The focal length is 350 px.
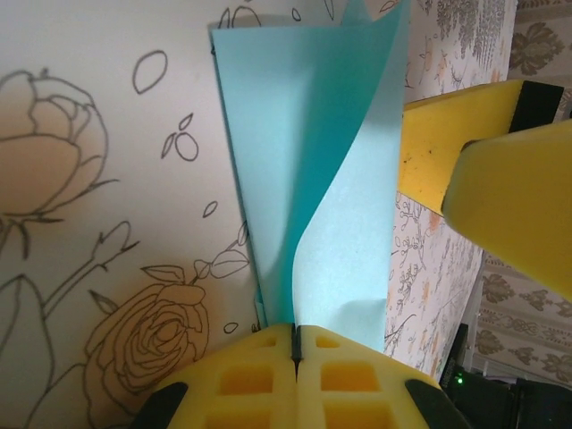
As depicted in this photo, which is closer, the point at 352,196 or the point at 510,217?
the point at 510,217

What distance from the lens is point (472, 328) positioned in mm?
615

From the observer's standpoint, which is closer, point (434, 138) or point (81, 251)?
point (81, 251)

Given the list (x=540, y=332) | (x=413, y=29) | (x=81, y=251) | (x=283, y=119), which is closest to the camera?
(x=81, y=251)

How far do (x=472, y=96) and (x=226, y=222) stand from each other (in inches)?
3.80

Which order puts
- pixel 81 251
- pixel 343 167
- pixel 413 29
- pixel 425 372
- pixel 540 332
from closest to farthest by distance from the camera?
1. pixel 81 251
2. pixel 343 167
3. pixel 413 29
4. pixel 425 372
5. pixel 540 332

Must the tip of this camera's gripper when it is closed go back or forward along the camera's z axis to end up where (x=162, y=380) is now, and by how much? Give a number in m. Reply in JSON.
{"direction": "back", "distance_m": 0.026}

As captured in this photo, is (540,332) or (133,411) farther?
(540,332)

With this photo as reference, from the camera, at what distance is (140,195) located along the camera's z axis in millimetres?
58

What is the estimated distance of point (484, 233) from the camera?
0.056m

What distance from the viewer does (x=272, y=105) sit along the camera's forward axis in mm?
77

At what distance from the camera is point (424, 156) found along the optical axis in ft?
0.402

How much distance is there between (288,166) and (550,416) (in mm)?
435

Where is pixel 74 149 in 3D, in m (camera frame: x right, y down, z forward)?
(-0.030, -0.009, 0.048)

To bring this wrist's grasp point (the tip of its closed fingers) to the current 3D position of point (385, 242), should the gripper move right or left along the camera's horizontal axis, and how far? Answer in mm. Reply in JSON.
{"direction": "right", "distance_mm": 32}

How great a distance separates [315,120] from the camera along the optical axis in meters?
0.089

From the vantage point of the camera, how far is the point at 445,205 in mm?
60

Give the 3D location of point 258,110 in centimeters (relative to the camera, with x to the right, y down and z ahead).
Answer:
(-0.7, -2.3, 7.5)

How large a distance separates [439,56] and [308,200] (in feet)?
0.489

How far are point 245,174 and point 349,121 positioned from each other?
39 millimetres

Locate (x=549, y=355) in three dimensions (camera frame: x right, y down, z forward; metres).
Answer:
(0.503, 0.271, 0.666)

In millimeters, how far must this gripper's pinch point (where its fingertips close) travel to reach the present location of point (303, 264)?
21

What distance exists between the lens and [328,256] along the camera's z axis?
0.102m

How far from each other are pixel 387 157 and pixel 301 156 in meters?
0.037

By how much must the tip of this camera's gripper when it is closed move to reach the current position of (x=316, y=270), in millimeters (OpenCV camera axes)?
(6, -19, 6)

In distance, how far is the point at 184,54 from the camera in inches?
2.37

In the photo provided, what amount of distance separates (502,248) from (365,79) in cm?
6.4
